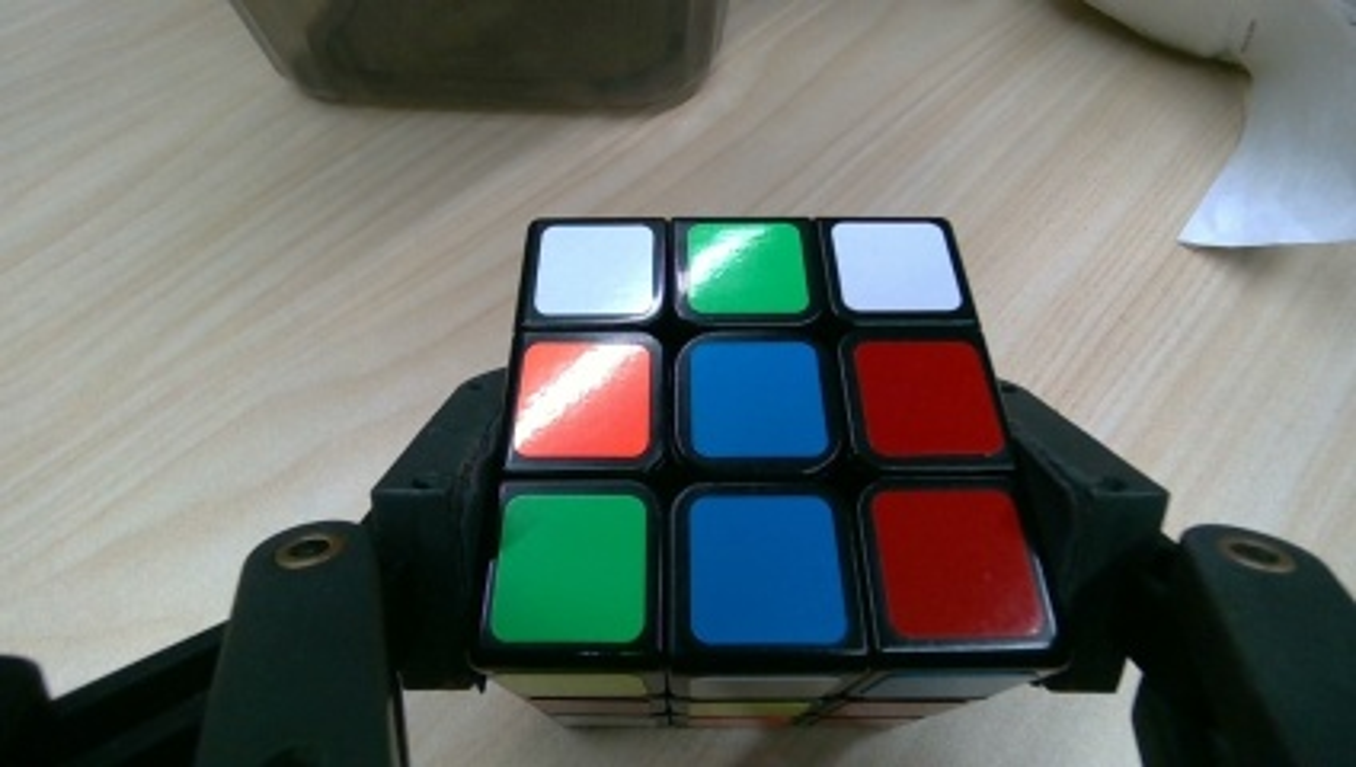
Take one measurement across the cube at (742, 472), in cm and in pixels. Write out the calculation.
True span ≈ 5.2 cm
Endpoints: (497, 472), (1018, 472)
Apparent span = 1018 - 497 = 521 px
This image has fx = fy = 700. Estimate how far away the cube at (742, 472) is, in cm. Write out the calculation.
Depth = focal length * true span / apparent span = 700 * 5.2 / 521 = 7.0 cm
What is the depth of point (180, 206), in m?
0.175
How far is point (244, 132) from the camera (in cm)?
18.9
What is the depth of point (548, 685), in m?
0.067
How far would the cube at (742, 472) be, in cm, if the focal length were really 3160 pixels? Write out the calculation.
Depth = focal length * true span / apparent span = 3160 * 5.2 / 521 = 31.5 cm
